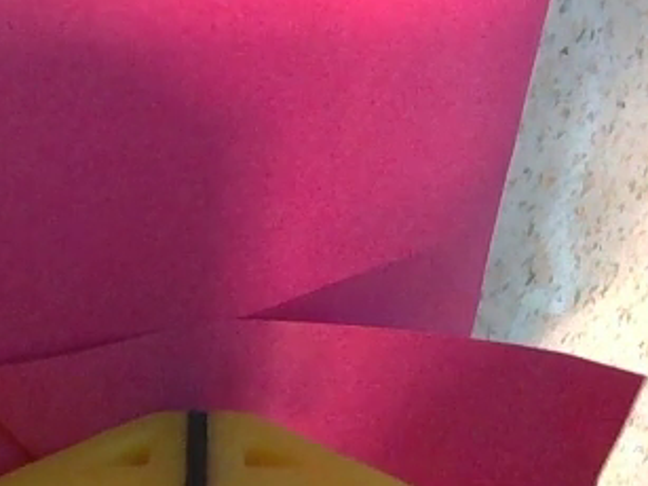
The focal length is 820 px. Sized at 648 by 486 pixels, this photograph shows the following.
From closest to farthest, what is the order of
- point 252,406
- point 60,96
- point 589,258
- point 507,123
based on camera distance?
point 60,96 → point 252,406 → point 507,123 → point 589,258

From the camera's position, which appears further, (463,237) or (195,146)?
(463,237)

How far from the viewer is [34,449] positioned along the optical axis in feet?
0.255

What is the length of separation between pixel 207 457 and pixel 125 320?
15 millimetres

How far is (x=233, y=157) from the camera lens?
86mm

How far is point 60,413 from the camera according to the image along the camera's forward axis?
0.079 meters

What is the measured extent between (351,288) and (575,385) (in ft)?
0.118

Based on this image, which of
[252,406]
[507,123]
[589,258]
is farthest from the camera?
[589,258]

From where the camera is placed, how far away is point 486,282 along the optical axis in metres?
0.145

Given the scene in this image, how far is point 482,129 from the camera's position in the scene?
4.95 inches

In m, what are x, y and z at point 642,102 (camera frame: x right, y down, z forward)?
(0.063, -0.029, 0.174)

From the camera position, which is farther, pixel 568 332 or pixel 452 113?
pixel 568 332

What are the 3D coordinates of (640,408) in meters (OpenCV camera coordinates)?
(0.086, 0.045, 0.249)

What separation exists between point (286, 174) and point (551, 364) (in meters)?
0.051

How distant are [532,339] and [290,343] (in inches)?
3.12

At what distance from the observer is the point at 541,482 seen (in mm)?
127

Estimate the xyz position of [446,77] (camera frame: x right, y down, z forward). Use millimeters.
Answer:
(16, -23, 114)

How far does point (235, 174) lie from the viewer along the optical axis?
0.088m

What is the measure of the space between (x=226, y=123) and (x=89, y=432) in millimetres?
34

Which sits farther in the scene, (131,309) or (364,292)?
(364,292)

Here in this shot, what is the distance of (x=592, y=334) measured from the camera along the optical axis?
196mm

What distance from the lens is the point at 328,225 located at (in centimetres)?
10.4
